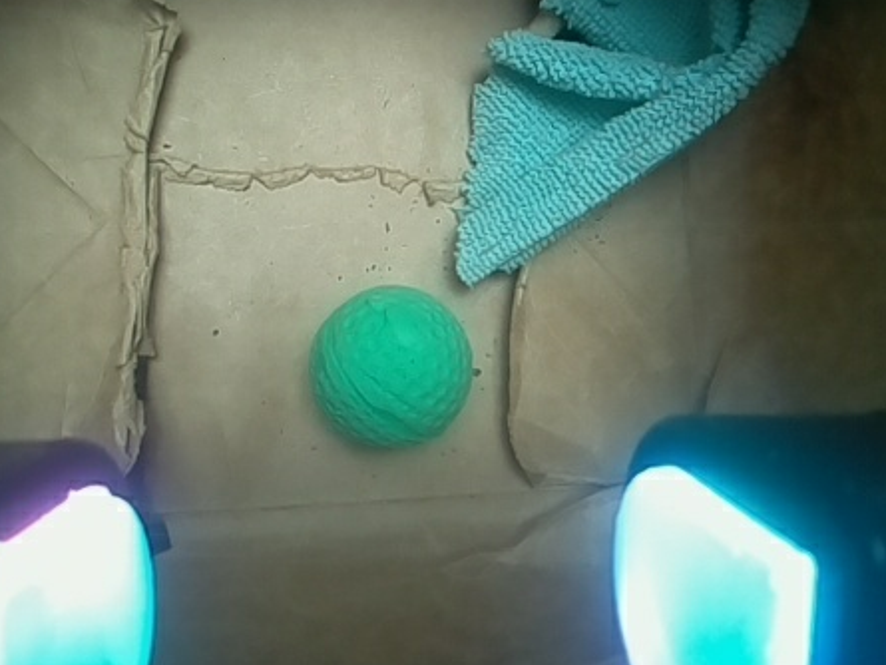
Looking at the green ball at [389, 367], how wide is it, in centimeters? About 4.1 centimeters.
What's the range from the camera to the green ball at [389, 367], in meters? About 0.156 meters.
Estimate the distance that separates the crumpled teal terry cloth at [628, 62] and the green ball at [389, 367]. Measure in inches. About 3.8 inches.
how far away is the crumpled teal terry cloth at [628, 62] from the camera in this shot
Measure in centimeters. About 16.3 centimeters.
